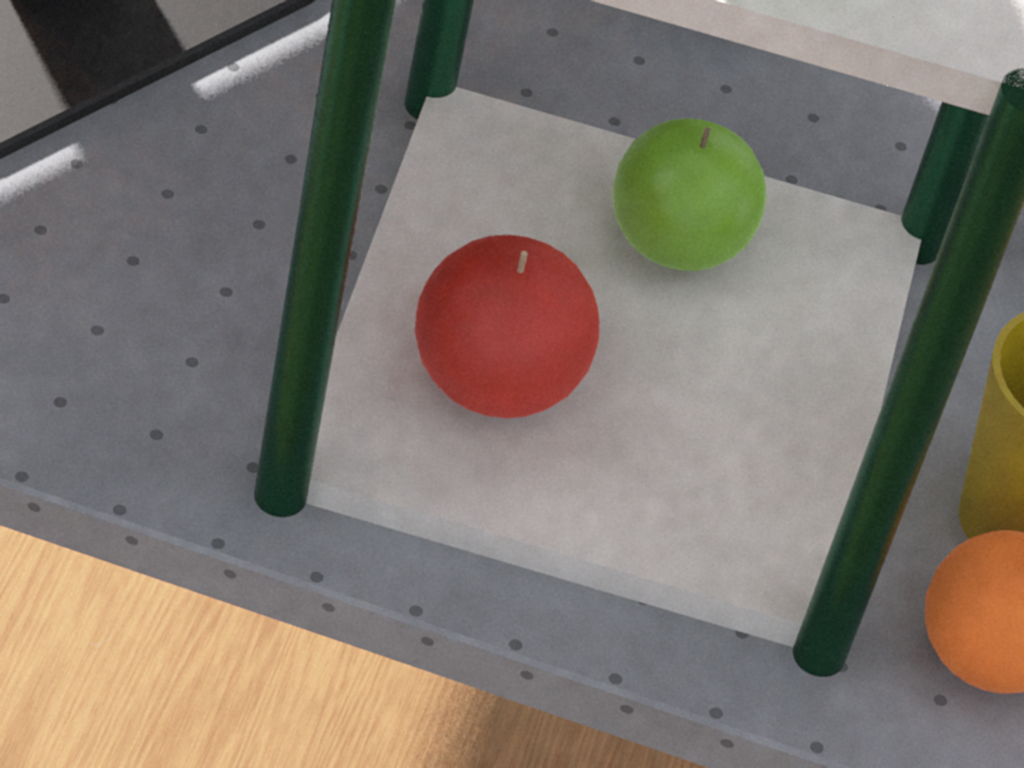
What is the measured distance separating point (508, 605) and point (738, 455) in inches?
4.66

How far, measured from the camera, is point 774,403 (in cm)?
146.7

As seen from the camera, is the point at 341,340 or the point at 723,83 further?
the point at 723,83

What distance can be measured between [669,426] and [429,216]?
14.2 cm

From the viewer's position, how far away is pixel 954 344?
1.246 m

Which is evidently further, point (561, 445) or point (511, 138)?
point (511, 138)

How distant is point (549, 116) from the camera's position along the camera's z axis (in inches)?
61.03

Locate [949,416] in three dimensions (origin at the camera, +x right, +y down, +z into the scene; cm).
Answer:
(18.3, 1.4, 149.7)

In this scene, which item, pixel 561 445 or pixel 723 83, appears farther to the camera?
pixel 723 83

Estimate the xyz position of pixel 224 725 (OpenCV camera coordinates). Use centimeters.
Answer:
(-17.7, 21.1, 221.3)

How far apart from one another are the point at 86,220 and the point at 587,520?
0.830 feet

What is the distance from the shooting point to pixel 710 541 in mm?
1416

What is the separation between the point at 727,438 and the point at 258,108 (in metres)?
0.261

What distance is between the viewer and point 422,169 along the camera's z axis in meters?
1.519

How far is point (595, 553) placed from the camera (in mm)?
1404

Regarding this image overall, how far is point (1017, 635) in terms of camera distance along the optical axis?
1.368 m

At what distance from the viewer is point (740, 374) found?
1.474 meters

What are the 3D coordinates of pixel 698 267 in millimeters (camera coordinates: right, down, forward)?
(77, -48, 1484)

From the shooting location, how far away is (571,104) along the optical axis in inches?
62.15

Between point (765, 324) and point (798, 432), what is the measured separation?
0.188ft

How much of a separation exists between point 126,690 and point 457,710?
0.679 ft
